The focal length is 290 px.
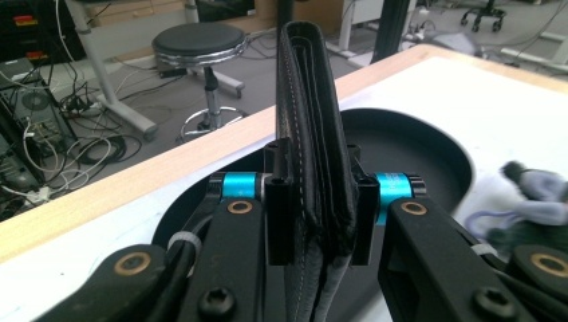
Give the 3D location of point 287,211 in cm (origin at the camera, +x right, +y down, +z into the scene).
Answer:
(0.1, 1.5, 8.7)

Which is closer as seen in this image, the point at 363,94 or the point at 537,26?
the point at 363,94

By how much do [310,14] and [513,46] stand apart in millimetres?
1644

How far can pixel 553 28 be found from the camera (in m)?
2.502

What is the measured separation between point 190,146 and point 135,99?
154.5 centimetres

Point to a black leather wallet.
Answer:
[312, 154]

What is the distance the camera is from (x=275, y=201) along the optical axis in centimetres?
8.6

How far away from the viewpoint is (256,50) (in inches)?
89.28

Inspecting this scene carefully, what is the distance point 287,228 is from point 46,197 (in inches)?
52.22

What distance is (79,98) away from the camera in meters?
1.571

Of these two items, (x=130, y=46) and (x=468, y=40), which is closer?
(x=130, y=46)

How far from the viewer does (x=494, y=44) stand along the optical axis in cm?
231.6

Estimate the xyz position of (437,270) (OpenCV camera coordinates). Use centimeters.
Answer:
(2.9, 2.1, 5.5)

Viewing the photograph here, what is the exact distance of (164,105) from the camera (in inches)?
63.74

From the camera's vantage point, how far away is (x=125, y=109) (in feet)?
4.885

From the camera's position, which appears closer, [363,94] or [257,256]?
[257,256]

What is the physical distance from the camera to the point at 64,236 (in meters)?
0.235

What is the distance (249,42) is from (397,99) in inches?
87.70
